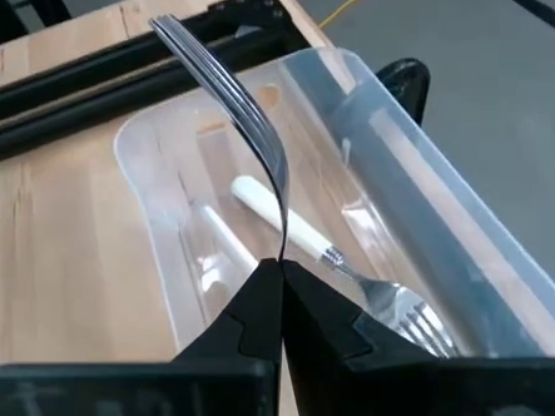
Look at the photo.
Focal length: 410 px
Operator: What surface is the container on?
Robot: It is on a light wooden surface.
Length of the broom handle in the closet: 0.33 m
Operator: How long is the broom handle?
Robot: The broom handle is 0.33 m long.
Operator: what depth is the white-handled fork seen at <307, 242> at
Measure in cm. A rough figure will do.
Robot: 25 centimetres
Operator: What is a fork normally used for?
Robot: A fork is normally used for picking up and eating food.
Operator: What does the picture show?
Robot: A black gripper holds a metal fork above a clear plastic container with a white-handled fork inside.
